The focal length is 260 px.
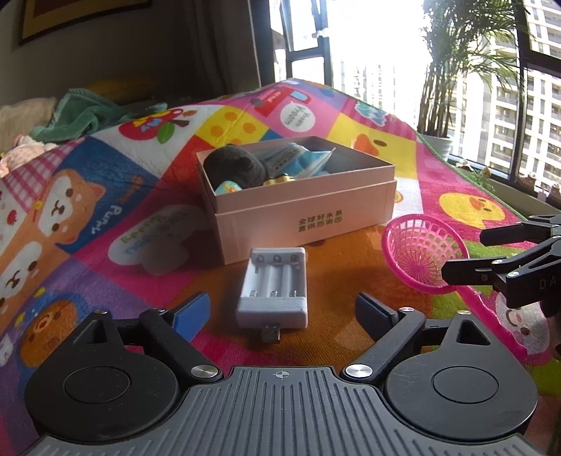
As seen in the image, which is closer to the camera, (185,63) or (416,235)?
(416,235)

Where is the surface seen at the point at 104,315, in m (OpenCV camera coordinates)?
(-0.071, 0.033, 0.083)

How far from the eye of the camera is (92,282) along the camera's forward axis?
0.730 feet

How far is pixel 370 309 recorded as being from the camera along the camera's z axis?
0.122 meters

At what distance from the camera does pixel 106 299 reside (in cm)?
20.1

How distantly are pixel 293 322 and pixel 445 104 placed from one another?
1903 mm

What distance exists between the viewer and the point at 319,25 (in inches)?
84.73

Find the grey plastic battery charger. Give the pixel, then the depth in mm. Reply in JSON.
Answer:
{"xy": [275, 286], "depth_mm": 203}

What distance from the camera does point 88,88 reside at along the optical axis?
2.187 ft

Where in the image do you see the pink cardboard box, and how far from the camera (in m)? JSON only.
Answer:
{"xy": [304, 217], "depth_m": 0.247}

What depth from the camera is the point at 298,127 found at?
49.1cm

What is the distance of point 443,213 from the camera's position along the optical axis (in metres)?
0.314

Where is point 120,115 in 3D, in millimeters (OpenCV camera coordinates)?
(-568, -411, 727)

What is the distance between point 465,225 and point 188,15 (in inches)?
44.63

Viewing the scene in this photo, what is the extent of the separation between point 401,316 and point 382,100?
2653 mm

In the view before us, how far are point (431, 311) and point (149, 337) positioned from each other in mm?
190

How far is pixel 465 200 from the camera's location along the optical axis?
1.140ft

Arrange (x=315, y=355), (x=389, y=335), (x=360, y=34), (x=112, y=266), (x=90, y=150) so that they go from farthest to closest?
(x=360, y=34)
(x=90, y=150)
(x=112, y=266)
(x=315, y=355)
(x=389, y=335)

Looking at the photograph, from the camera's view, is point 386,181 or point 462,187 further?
point 462,187
